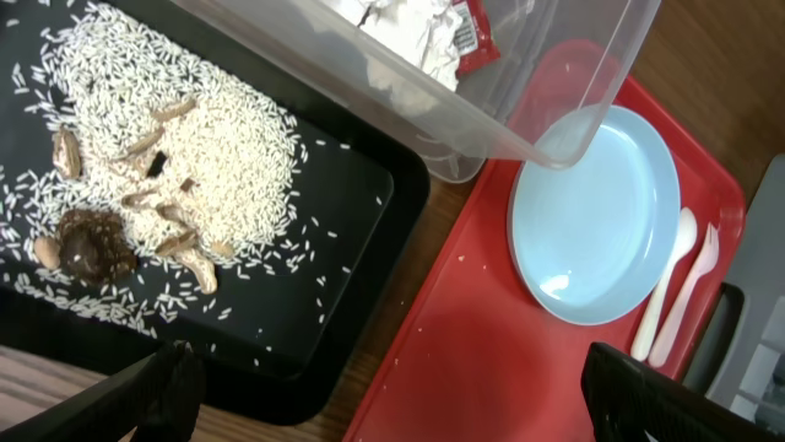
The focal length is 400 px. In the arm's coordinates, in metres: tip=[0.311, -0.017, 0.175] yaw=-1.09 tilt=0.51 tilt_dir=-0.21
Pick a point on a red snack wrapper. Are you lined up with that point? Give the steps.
Red snack wrapper: pixel (478, 49)
Spot straight below the gripper: (299, 253)
Gap right in the picture ≈ 0.126 m
Gap up in the picture ≈ 0.146 m
Picture right, in the arm's axes = (cos(yaw), sin(yaw)) = (cos(-1.09), sin(-1.09)) = (0.462, -0.887)
Picture up, in the arm's axes = (-sin(yaw), cos(yaw)) = (0.887, 0.462)
Move = gap right × picture right + gap up × picture up = 0.126 × (0.462, -0.887) + 0.146 × (0.887, 0.462) = (0.188, -0.044) m
Target = tip + move = (0.311, -0.017) + (0.188, -0.044) = (0.499, -0.061) m
Distance to move = √(0.188² + (-0.044)²) = 0.193 m
Lined up (within 0.02 m)? 0.193 ≥ 0.02, so no
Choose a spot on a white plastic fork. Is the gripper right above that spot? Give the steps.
White plastic fork: pixel (709, 252)
Spot straight below the gripper: (299, 253)
Gap right in the picture ≈ 0.406 m
Gap up in the picture ≈ -0.015 m
Picture right, in the arm's axes = (cos(yaw), sin(yaw)) = (cos(-1.09), sin(-1.09)) = (0.462, -0.887)
Picture up, in the arm's axes = (-sin(yaw), cos(yaw)) = (0.887, 0.462)
Move = gap right × picture right + gap up × picture up = 0.406 × (0.462, -0.887) + (-0.015) × (0.887, 0.462) = (0.174, -0.367) m
Target = tip + move = (0.311, -0.017) + (0.174, -0.367) = (0.485, -0.384) m
Distance to move = √(0.174² + (-0.367)²) = 0.406 m
Lined up (within 0.02 m)? 0.406 ≥ 0.02, so no
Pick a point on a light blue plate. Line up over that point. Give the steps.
Light blue plate: pixel (593, 210)
Spot straight below the gripper: (299, 253)
Gap right in the picture ≈ 0.254 m
Gap up in the picture ≈ 0.028 m
Picture right, in the arm's axes = (cos(yaw), sin(yaw)) = (cos(-1.09), sin(-1.09)) = (0.462, -0.887)
Picture up, in the arm's axes = (-sin(yaw), cos(yaw)) = (0.887, 0.462)
Move = gap right × picture right + gap up × picture up = 0.254 × (0.462, -0.887) + 0.028 × (0.887, 0.462) = (0.142, -0.212) m
Target = tip + move = (0.311, -0.017) + (0.142, -0.212) = (0.453, -0.229) m
Distance to move = √(0.142² + (-0.212)²) = 0.255 m
Lined up already (within 0.02 m)? 0.255 ≥ 0.02, so no
